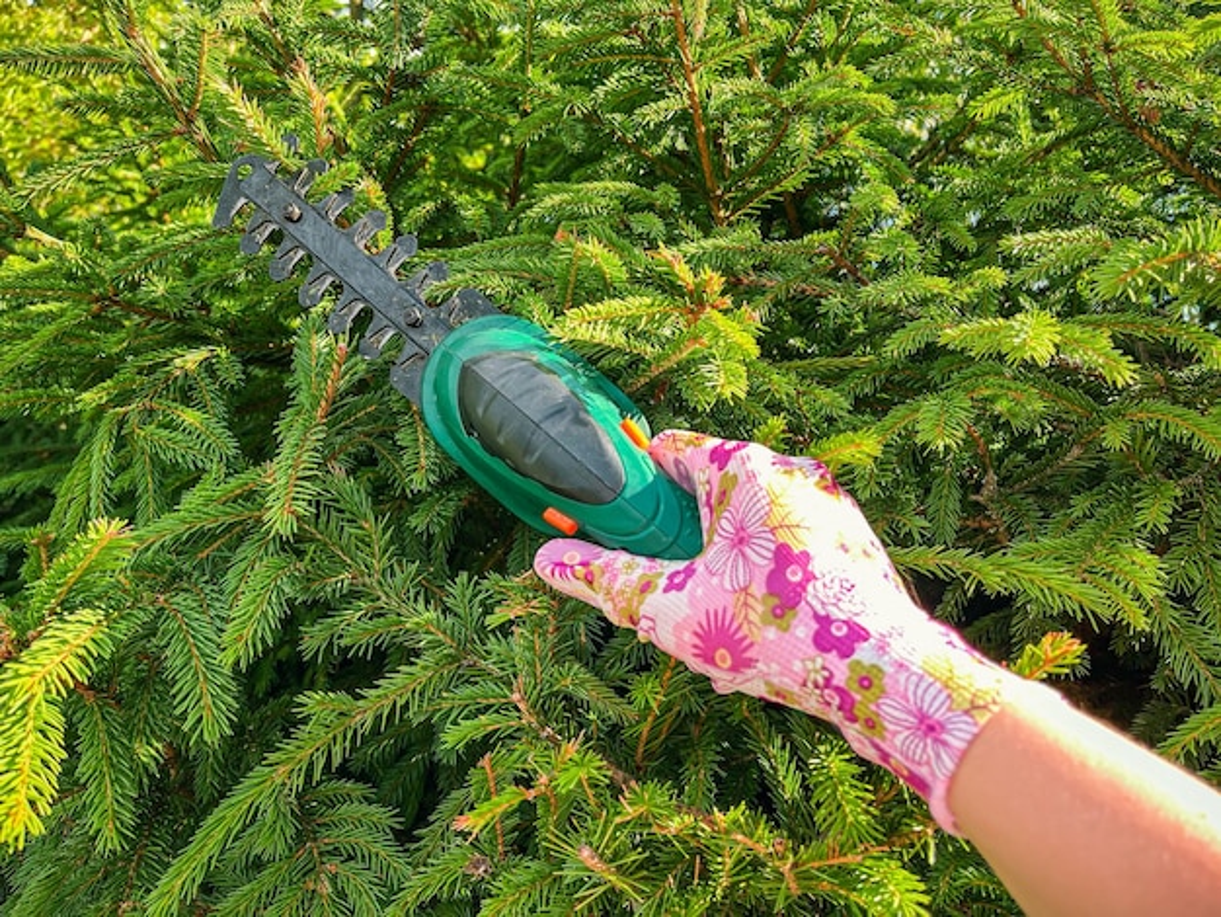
1. Which is the far one, the hedge trimmer blade or the green plastic housing?
A. the green plastic housing B. the hedge trimmer blade
B
2. Along the viewing direction, how far away is the floral garden glove at (796,611)?
A. 38.8 centimeters B. 25.3 centimeters C. 59.6 centimeters
A
3. Would a ruler show the hedge trimmer blade as wider than 10 centimeters?
A. No B. Yes
A
4. What's the minimum gripper opening that fits around the green plastic housing?
A. 3.2 centimeters B. 0.7 centimeters C. 6.9 centimeters D. 1.5 centimeters
C
